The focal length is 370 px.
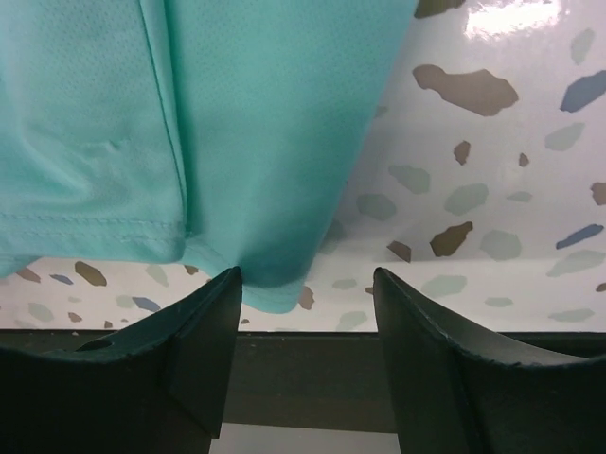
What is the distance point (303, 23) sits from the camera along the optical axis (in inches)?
3.60

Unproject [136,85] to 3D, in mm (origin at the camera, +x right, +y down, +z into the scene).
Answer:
(-49, -42, 105)

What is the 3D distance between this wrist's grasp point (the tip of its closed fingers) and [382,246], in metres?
0.034

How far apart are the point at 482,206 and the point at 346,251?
0.056 meters

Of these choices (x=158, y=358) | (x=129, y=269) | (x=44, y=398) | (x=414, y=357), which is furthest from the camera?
(x=129, y=269)

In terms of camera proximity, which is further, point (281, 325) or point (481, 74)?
point (281, 325)

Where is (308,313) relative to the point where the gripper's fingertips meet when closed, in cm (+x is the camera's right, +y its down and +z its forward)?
(0.0, 2.3, 4.2)

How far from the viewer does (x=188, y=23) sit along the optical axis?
9.7cm

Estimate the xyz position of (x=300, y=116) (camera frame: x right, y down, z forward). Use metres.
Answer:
(-0.003, -0.034, 0.107)

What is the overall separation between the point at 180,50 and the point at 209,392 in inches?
3.73

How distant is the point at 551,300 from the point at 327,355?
4.53 inches

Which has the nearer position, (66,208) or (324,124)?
(324,124)

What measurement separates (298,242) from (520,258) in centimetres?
9.0

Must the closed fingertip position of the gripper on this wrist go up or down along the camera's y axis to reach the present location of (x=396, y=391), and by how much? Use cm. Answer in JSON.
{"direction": "down", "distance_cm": 3.0}

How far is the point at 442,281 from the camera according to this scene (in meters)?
0.163

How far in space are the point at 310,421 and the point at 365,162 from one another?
0.690ft

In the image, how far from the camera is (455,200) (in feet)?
0.441

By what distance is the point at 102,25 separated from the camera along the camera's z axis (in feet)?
0.308

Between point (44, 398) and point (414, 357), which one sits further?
point (414, 357)

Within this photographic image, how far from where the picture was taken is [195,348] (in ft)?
0.296

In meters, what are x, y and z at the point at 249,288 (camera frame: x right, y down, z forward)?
(-0.026, 0.024, 0.158)

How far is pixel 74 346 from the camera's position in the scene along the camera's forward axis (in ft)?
0.802

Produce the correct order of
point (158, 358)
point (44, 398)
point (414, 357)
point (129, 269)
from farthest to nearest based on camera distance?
point (129, 269), point (414, 357), point (158, 358), point (44, 398)

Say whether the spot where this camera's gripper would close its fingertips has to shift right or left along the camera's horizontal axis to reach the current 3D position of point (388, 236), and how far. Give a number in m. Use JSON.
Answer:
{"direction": "right", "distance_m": 0.033}

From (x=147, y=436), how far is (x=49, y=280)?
0.575 ft

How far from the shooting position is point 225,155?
0.123 m

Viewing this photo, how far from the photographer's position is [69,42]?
97 millimetres
